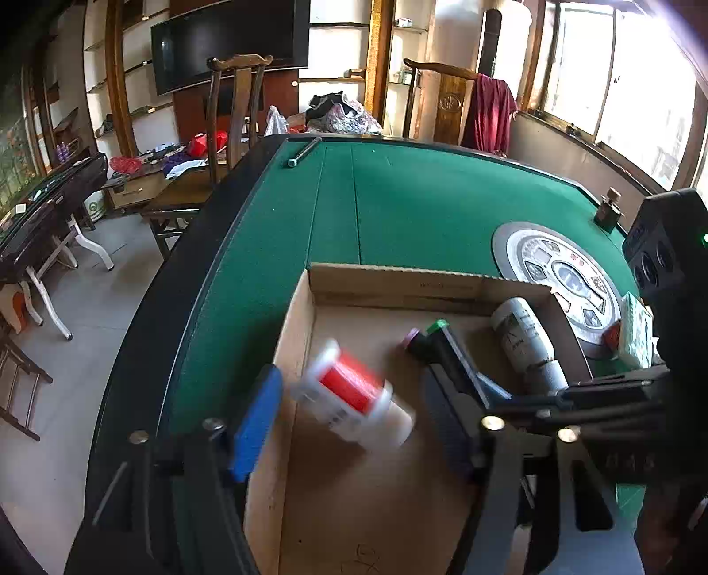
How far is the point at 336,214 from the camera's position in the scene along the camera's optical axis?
0.299 meters

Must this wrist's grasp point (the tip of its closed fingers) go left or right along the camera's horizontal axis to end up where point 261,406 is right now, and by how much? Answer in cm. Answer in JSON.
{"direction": "left", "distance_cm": 3.1}

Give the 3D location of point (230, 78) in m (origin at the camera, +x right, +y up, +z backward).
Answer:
(-0.922, 1.646, -1.396)

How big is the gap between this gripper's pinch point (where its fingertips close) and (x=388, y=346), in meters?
0.059

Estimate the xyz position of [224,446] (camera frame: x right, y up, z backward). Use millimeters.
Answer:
(-37, -43, -64)

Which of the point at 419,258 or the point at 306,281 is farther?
the point at 419,258

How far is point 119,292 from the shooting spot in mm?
1129

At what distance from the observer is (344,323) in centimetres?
19.6

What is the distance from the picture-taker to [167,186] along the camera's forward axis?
3.159 feet

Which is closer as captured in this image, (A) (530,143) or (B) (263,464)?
(B) (263,464)

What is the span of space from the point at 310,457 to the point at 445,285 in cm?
14.6

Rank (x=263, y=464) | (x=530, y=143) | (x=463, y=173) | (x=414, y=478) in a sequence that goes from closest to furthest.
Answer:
(x=263, y=464)
(x=414, y=478)
(x=463, y=173)
(x=530, y=143)

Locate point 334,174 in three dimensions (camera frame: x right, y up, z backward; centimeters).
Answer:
(-2.8, 18.2, -37.6)

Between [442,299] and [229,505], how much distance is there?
0.188m

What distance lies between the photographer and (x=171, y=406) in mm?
141

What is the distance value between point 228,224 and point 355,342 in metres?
0.196

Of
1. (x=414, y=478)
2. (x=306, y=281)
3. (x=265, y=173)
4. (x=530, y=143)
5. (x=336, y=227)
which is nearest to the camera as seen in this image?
(x=414, y=478)

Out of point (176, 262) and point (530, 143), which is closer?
point (176, 262)

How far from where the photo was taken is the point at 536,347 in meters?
0.151

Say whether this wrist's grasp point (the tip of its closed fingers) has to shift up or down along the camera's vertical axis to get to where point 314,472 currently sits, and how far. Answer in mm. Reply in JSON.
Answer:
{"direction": "down", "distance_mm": 63}

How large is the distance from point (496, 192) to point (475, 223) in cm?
14.9

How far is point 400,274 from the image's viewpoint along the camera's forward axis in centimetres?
18.6

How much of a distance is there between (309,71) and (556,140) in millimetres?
1792

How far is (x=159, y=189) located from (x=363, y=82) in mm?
1757

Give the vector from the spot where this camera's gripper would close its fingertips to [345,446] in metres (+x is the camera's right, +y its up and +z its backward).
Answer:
(-0.004, -0.051, -0.008)

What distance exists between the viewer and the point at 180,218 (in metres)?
0.908

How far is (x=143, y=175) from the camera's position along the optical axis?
4.898ft
